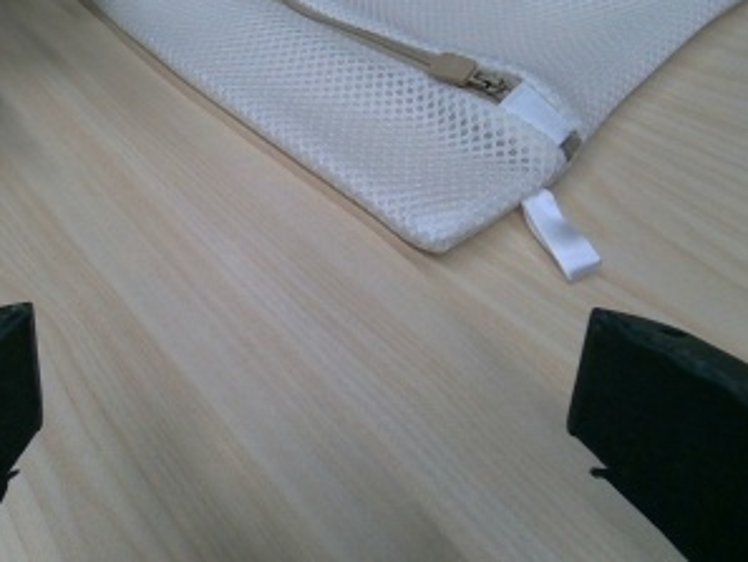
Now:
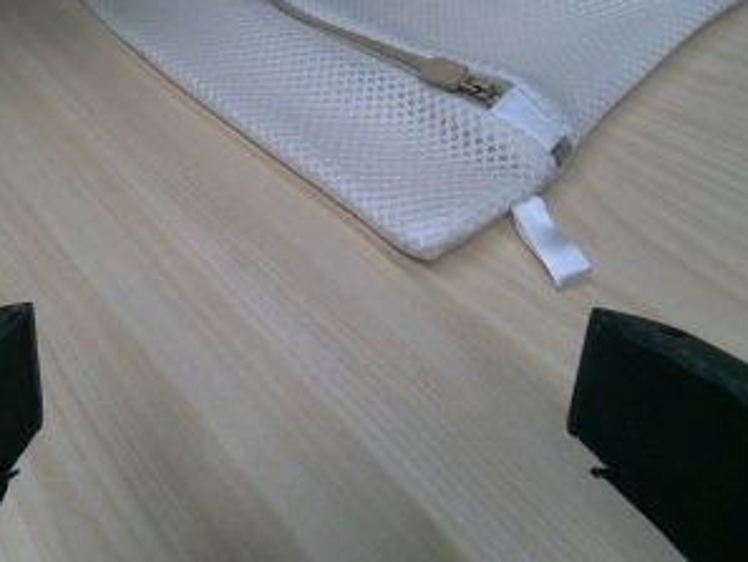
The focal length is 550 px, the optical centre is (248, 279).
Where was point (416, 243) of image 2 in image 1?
[426, 236]
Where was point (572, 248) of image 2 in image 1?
[582, 241]
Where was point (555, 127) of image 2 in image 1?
[564, 121]
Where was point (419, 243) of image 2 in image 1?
[429, 236]
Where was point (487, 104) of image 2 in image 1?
[496, 99]
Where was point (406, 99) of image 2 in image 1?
[415, 95]
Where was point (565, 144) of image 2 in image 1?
[574, 139]
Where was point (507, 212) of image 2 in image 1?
[517, 206]
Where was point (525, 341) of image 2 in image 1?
[536, 333]
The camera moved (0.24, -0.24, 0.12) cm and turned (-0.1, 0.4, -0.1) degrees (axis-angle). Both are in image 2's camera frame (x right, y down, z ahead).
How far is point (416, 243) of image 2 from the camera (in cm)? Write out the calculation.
Same point in image 1: (426, 236)
Lens distortion: small
Corrected for the turn = (426, 236) rotated by (0.1, -0.4, 0.1) degrees = (422, 235)
Disparity in y = 235 − 243 = -8 px, too small to triangulate
Depth by eye ≈ 16.8 cm
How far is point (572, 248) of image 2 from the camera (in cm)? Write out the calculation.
Same point in image 1: (582, 241)
Lens distortion: small
Corrected for the turn = (582, 241) rotated by (0.1, -0.4, 0.1) degrees = (577, 241)
Disparity in y = 241 − 248 = -7 px, too small to triangulate
Depth by eye ≈ 16.3 cm
